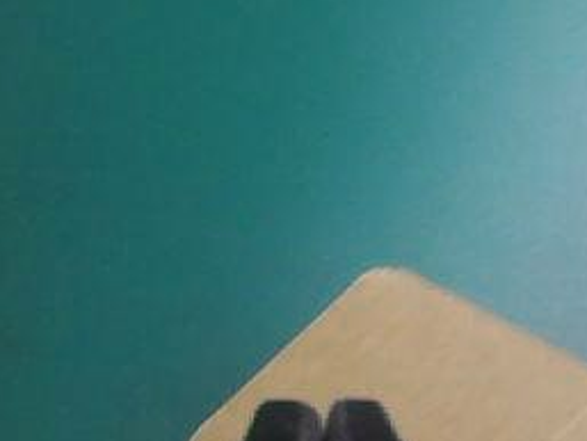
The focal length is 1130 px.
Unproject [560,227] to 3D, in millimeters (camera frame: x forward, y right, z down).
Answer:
(561, 133, 3)

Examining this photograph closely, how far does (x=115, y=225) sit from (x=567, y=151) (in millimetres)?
239

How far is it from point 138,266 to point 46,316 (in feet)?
0.167

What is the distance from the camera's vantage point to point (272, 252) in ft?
1.869

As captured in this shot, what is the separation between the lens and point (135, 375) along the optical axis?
1.765 ft

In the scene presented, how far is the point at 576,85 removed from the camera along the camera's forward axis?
61.1 cm

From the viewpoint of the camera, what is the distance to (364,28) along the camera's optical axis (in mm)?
651

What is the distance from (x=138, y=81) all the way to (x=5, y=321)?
163mm

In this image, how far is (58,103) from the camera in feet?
2.103

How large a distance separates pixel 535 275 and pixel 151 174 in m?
0.208

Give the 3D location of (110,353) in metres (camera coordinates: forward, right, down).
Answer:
(0.546, -0.088, 0.064)

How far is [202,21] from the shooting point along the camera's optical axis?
667 mm

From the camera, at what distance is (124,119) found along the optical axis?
0.630m

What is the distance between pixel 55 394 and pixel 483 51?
0.297 meters

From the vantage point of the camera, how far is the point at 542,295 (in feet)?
1.774

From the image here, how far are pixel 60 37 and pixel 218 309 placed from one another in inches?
8.52

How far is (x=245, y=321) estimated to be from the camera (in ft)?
1.802

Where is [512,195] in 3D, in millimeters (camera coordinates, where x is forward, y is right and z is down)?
(574, 112, -13)
